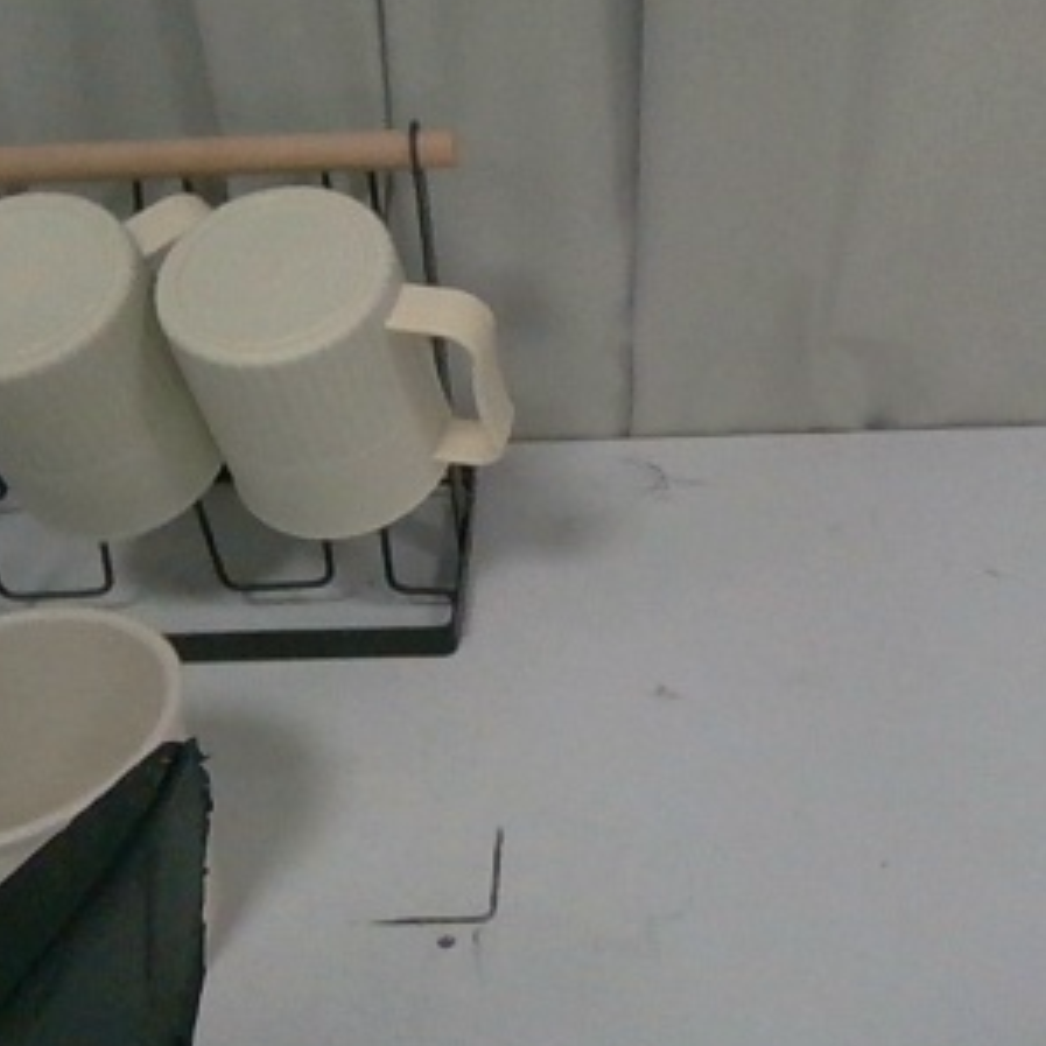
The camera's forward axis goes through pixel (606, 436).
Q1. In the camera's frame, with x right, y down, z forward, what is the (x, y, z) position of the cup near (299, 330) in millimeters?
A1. (-92, -32, 415)

